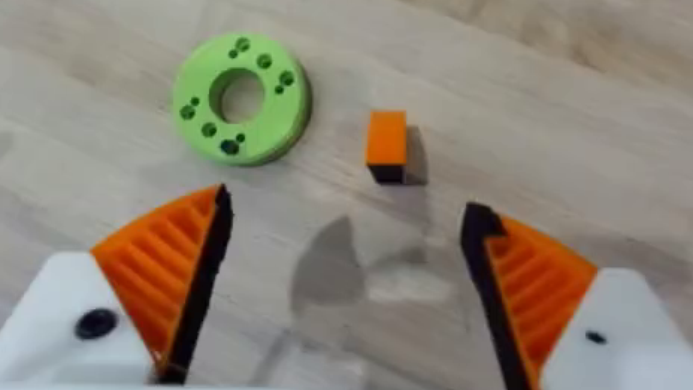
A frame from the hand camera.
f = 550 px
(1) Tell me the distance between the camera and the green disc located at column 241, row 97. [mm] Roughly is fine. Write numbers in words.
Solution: Three hundred seventy millimetres.
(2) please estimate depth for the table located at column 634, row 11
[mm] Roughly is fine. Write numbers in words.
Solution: Three hundred forty-eight millimetres.
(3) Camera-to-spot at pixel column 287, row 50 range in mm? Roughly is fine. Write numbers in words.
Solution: Three hundred seventy-one millimetres.
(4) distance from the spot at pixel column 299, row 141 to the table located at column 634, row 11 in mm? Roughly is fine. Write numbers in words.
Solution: Two hundred thirty-one millimetres.
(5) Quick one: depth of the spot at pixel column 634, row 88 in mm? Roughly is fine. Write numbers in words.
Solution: Three hundred forty-three millimetres.
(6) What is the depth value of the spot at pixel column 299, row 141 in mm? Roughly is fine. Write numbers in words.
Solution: Three hundred sixty-four millimetres.
